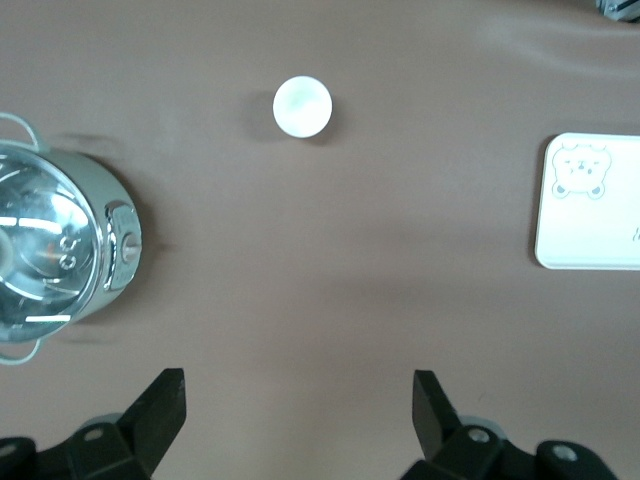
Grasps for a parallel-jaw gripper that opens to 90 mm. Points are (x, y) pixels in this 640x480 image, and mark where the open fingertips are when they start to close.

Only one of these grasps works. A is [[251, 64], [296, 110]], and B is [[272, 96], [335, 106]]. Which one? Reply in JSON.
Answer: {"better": "B", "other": "finger_hits_object"}

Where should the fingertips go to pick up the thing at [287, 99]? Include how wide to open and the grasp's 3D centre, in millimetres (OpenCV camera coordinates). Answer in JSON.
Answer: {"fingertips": [[270, 107], [334, 116]], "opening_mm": 90, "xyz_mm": [-29, -184, 539]}

